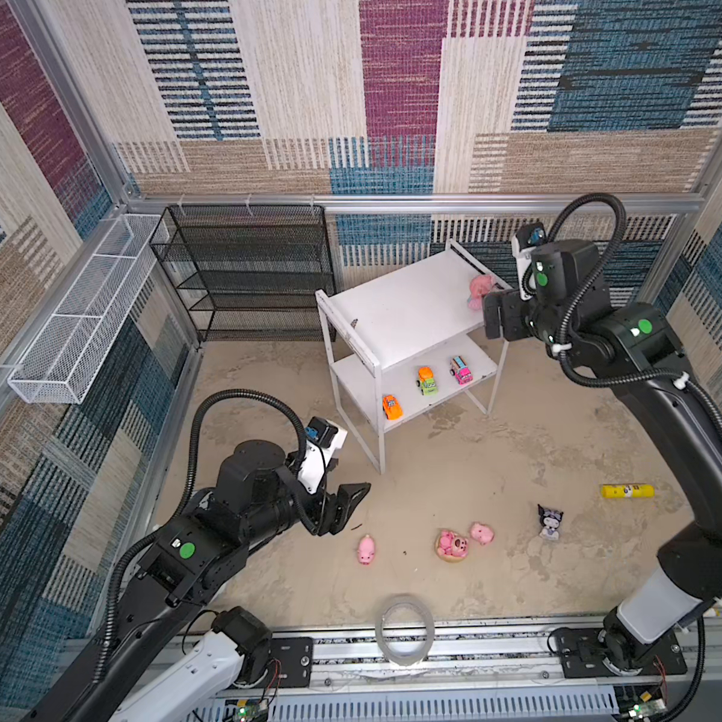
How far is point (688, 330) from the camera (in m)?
1.03
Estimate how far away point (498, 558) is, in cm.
85.7
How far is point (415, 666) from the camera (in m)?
0.75
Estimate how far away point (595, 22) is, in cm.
73.4
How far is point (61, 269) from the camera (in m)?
0.79
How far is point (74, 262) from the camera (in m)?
0.81
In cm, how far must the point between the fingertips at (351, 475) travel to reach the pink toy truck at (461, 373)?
32.6
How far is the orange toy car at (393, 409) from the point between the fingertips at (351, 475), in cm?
19.0
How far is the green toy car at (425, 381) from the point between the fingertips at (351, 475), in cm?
27.0
